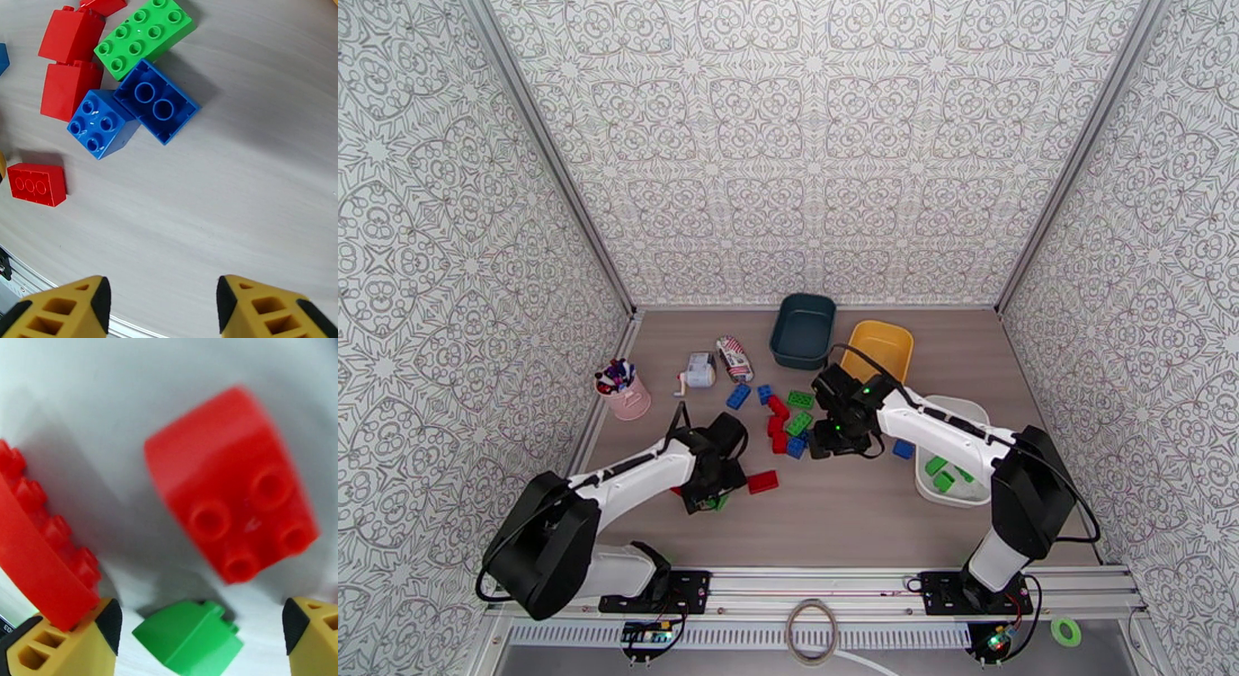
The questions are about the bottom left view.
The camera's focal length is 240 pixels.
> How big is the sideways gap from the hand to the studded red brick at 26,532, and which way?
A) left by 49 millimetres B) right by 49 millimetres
A) left by 49 millimetres
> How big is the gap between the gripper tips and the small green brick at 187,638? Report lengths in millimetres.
15 millimetres
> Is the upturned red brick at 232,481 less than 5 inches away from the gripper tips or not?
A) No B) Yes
B) Yes
